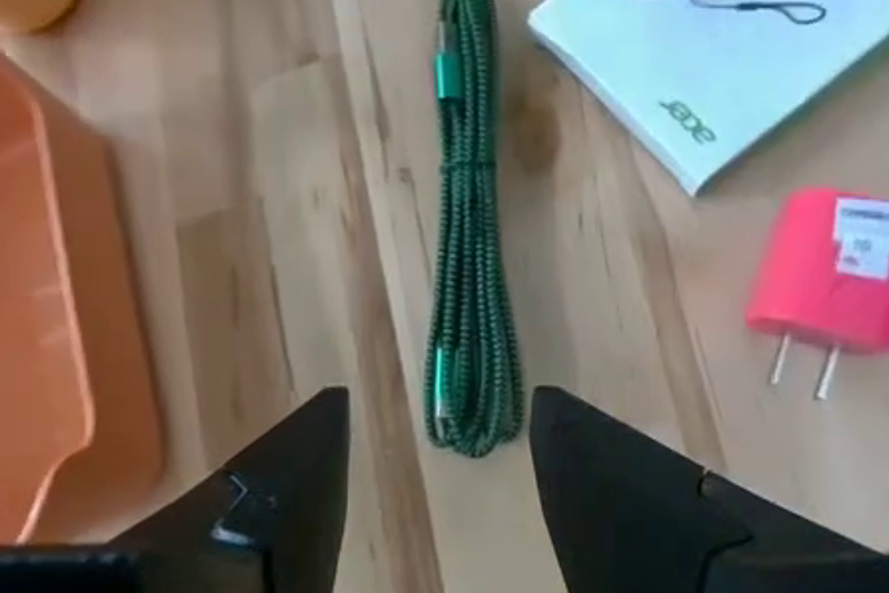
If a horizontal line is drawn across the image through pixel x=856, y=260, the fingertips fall below it.
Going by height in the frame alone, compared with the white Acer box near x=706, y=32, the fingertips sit lower.
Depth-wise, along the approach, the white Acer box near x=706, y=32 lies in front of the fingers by 5.0 inches.
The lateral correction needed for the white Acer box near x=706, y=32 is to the right.
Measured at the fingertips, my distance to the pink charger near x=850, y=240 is 5.1 inches.
